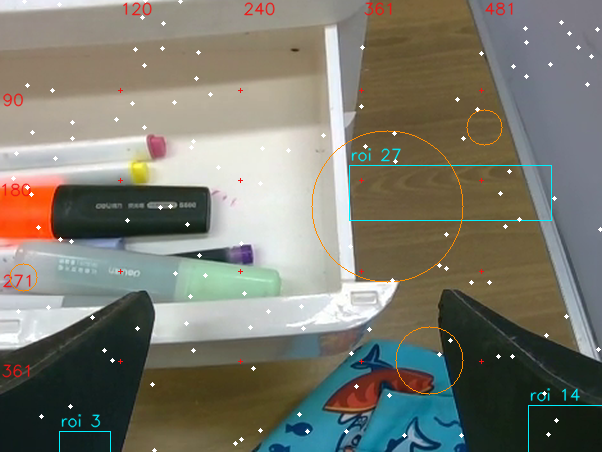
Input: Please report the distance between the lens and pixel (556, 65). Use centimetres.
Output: ~46.5 centimetres
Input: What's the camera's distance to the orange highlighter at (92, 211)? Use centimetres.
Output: ~24.0 centimetres
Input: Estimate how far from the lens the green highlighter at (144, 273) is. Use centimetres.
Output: ~22.1 centimetres
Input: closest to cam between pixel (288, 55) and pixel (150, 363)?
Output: pixel (150, 363)
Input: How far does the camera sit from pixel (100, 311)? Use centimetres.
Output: ~12.6 centimetres
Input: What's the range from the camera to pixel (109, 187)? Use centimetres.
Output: ~24.7 centimetres
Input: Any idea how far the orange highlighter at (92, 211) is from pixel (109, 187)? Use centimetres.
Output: ~1.5 centimetres
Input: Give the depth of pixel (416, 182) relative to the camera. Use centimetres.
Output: ~44.5 centimetres
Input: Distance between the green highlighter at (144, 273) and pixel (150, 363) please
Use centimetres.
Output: ~3.9 centimetres
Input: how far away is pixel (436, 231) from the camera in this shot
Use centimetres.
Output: ~42.5 centimetres
